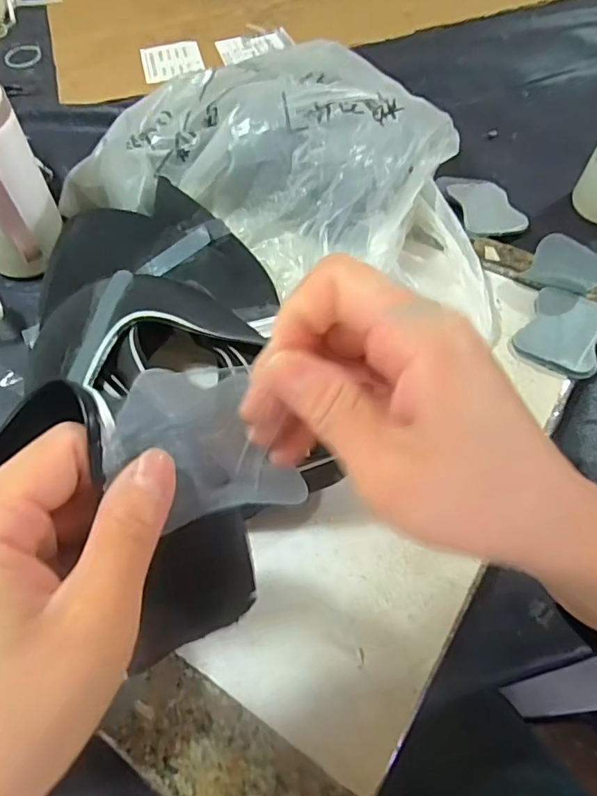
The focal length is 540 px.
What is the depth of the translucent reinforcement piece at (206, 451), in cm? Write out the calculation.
Edge pixels: (103, 473), (301, 473)
Actual size: about 7.0 cm
Size in pixels = 301 - 103 = 198 px
Distance = focal length * actual size / size in pixels = 540 * 7.0 / 198 = 19.1 cm
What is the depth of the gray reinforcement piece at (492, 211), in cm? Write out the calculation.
Edge pixels: (445, 187), (528, 226)
Actual size: about 8.8 cm
Size in pixels = sqrt((528 - 445)^2 + (226 - 187)^2) = 92 px
Distance = focal length * actual size / size in pixels = 540 * 8.8 / 92 = 51.7 cm
